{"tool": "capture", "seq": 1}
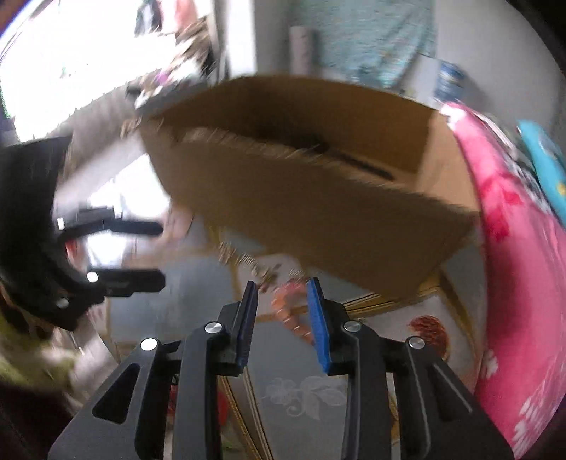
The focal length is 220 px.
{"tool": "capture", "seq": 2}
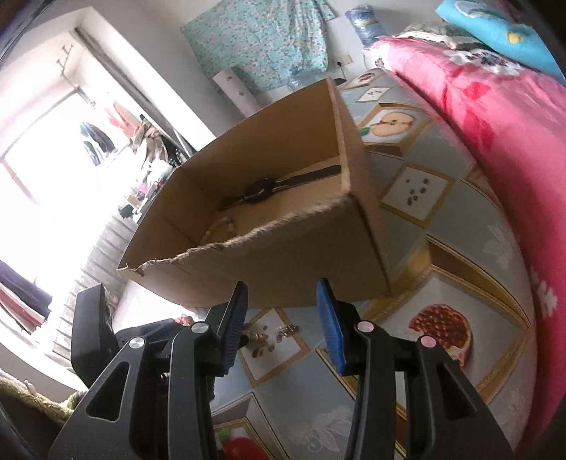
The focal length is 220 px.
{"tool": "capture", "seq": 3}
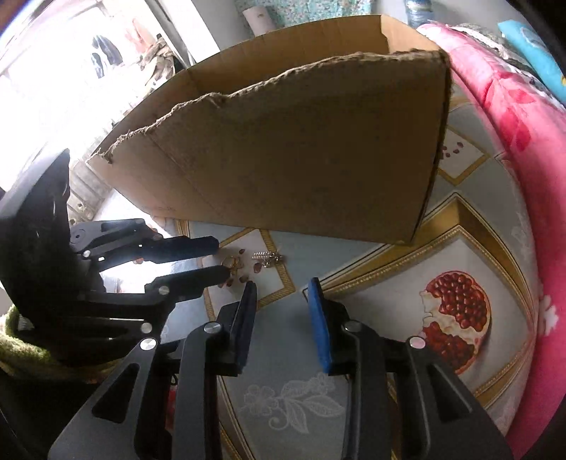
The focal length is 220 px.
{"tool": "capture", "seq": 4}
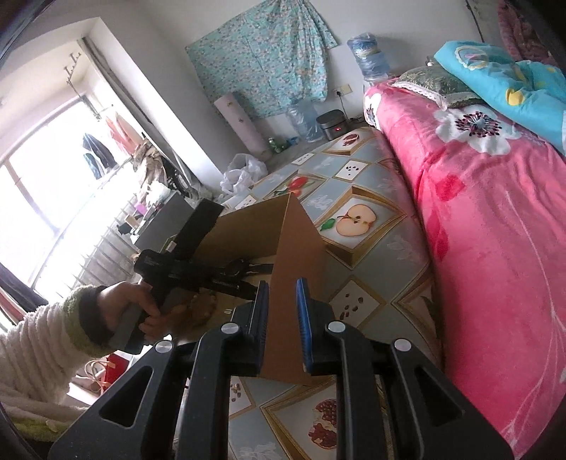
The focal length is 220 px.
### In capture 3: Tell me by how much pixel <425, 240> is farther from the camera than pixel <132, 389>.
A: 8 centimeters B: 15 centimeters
A

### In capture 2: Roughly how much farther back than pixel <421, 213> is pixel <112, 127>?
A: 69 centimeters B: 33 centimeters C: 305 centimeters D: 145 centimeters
D

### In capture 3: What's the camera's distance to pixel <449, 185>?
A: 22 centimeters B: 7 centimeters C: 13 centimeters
C

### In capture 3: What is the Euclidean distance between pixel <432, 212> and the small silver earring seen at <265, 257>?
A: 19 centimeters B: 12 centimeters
B

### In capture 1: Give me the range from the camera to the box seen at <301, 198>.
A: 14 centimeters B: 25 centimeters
A

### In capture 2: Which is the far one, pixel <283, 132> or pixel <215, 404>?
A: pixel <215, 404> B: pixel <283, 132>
B

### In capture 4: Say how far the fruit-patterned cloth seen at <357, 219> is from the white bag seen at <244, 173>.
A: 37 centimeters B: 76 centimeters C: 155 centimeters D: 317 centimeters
C

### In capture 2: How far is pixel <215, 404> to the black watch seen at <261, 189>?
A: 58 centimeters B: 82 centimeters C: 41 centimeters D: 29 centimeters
D

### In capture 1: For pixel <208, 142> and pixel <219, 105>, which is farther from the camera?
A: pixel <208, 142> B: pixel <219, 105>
B

